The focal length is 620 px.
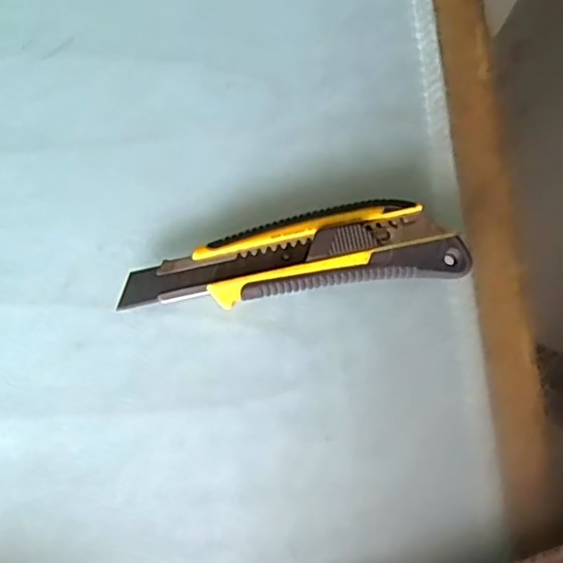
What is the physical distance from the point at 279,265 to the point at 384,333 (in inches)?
2.55

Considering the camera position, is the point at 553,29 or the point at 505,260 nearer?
the point at 505,260

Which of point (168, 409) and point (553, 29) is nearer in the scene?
point (168, 409)

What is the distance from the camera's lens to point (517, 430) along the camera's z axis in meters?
0.31

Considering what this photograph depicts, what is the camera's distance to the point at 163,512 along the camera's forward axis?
303 mm

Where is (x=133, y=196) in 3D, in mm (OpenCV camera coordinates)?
(-80, -46, 337)

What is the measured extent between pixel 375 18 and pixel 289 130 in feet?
0.28

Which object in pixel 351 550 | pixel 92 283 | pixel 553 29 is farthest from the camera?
pixel 553 29

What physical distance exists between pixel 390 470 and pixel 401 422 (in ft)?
0.08

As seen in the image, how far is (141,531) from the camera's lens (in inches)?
11.84

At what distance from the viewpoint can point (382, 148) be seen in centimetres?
33.7

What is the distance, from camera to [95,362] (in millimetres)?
317

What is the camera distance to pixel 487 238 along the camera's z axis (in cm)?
32.2

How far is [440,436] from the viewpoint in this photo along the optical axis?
305 mm

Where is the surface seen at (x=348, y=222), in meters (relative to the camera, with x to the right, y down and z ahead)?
(0.032, -0.029, 0.300)

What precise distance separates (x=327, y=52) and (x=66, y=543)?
0.949 feet

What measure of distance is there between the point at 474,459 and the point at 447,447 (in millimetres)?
13

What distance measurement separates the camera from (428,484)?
0.986 feet

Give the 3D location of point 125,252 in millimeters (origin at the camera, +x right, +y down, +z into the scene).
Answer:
(-83, -15, 330)

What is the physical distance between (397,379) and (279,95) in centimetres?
16.7

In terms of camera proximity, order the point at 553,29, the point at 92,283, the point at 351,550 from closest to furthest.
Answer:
the point at 351,550 → the point at 92,283 → the point at 553,29

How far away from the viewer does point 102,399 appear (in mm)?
313
